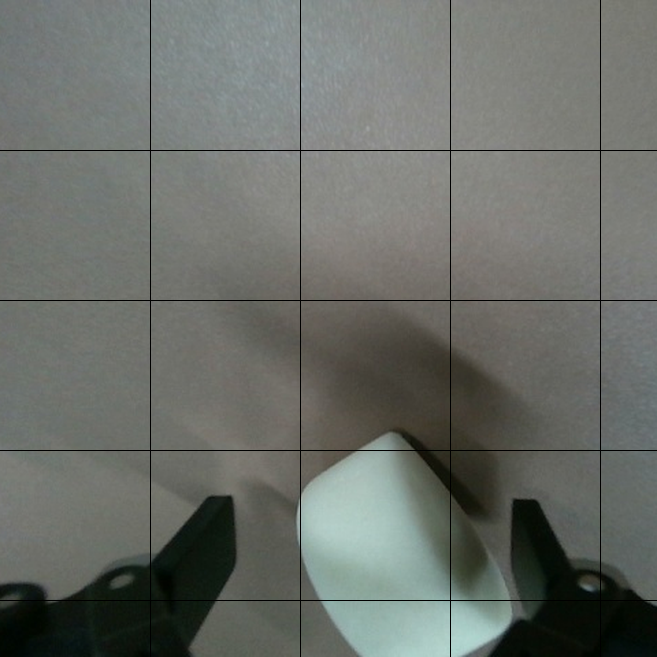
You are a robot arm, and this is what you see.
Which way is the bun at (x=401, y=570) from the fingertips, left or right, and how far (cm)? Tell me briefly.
From here, 0.9 centimeters to the right.
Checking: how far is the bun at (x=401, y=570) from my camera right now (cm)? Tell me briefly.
Estimated at 13.3 centimeters.
